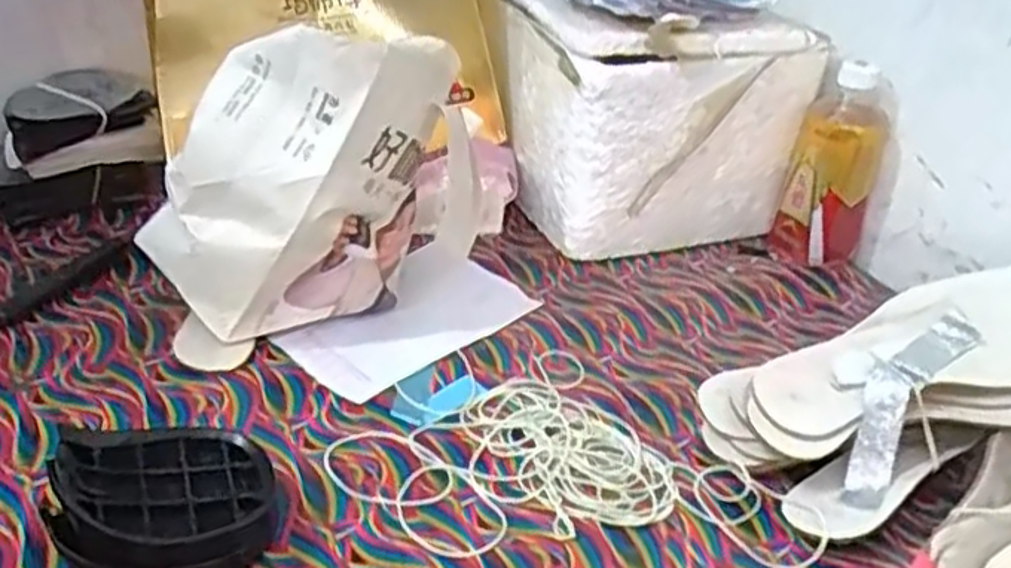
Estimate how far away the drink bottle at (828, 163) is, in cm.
82.0
